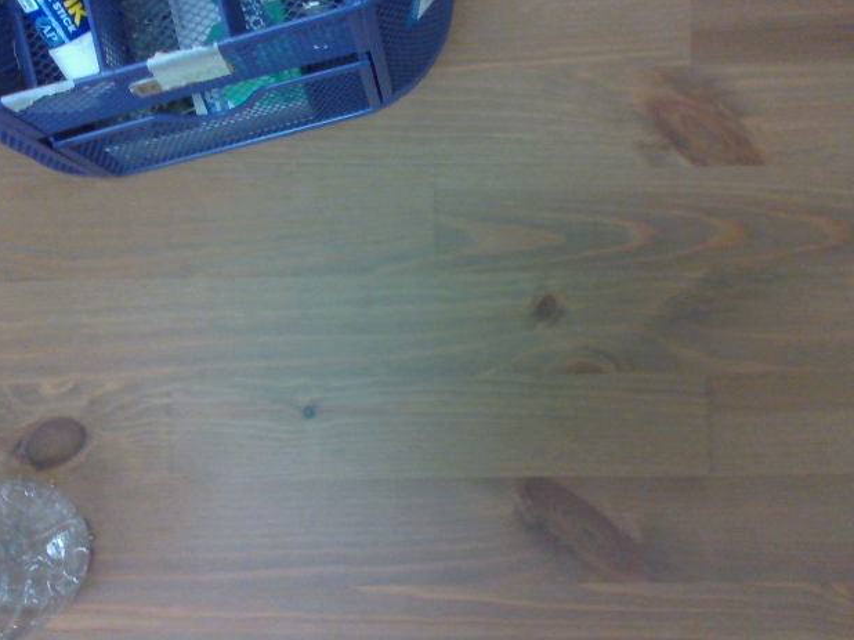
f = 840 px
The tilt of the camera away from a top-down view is 1°.
